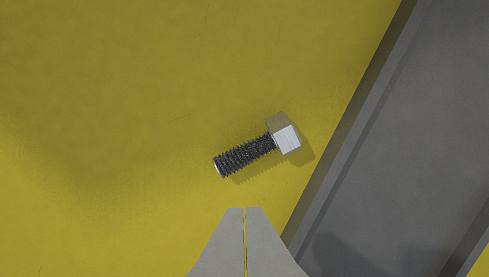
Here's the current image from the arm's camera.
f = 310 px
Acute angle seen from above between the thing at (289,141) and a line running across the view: 27°
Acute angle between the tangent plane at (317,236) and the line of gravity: 90°
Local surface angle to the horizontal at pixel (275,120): 60°
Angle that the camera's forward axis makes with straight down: 15°
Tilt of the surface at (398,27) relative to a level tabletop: 90°
